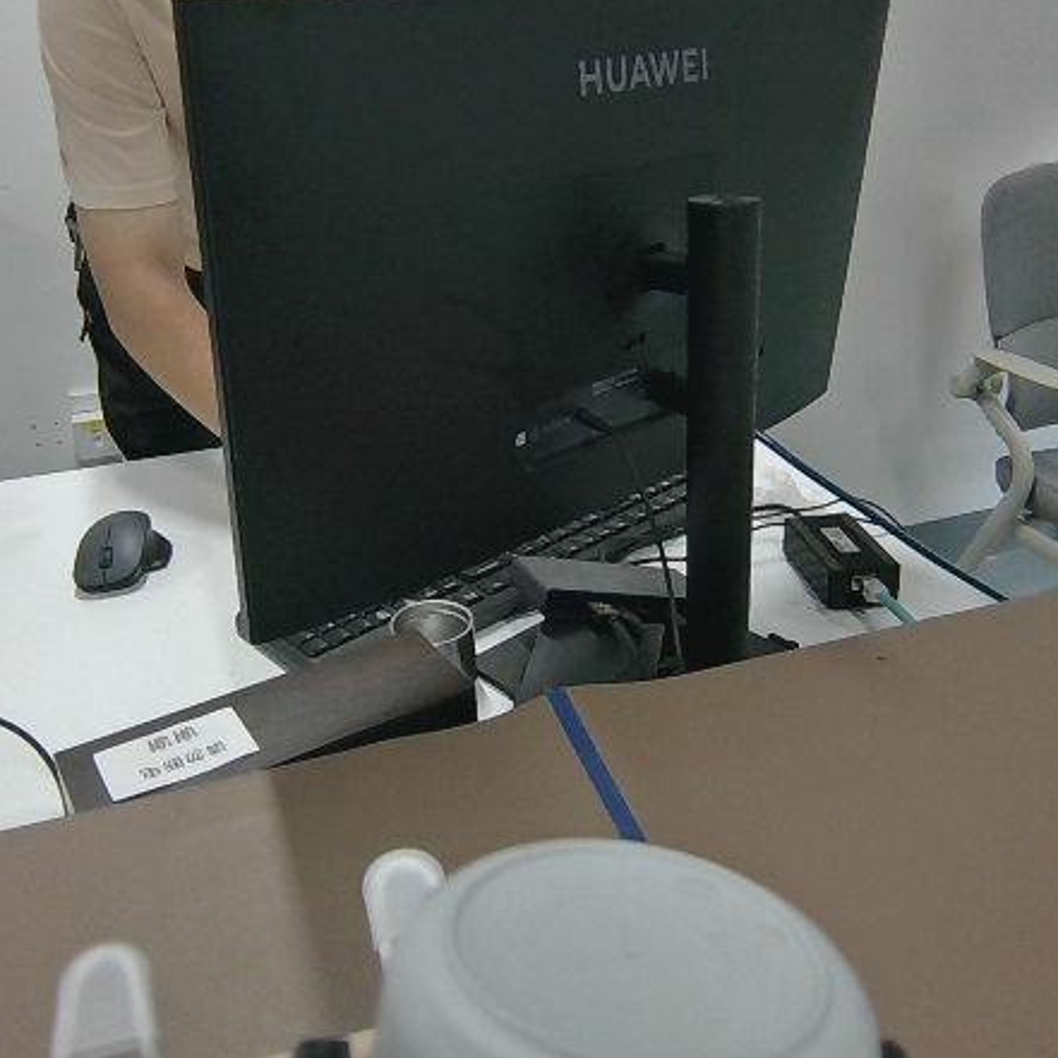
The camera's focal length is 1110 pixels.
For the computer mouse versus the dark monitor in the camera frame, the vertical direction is down.
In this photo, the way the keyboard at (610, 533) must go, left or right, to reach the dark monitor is left.
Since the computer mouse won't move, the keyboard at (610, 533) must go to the left in the image to meet it.
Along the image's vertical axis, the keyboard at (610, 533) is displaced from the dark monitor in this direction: down.
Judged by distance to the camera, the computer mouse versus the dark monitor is farther.
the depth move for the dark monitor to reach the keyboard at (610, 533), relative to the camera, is farther
